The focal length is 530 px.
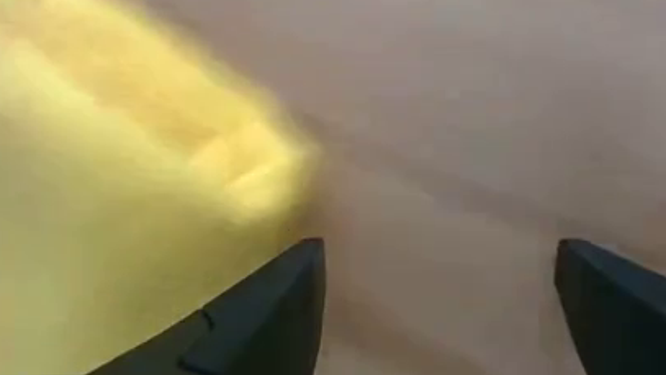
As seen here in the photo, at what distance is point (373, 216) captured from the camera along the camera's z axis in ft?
0.424

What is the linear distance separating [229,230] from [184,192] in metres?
0.013

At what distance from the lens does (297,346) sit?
85 mm

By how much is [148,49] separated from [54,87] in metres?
0.023

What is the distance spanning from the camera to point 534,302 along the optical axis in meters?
0.115

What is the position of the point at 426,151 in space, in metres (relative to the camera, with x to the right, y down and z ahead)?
(0.022, -0.008, 0.123)

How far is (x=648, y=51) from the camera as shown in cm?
10.2

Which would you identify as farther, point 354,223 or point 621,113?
point 354,223

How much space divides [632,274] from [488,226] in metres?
0.038

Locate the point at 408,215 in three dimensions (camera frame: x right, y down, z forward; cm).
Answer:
(1.8, 0.7, 12.6)

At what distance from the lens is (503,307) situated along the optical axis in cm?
11.8

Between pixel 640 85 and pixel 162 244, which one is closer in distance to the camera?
pixel 640 85

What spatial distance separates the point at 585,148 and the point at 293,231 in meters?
0.071

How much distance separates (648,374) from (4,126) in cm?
13.8

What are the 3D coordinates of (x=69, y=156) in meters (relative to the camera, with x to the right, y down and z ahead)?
(-0.057, -0.007, 0.125)

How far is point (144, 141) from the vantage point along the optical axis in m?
0.123

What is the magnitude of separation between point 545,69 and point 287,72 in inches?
2.47

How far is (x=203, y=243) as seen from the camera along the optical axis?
0.401 ft

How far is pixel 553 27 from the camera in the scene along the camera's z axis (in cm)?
10.9

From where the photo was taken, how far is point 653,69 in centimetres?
10.2
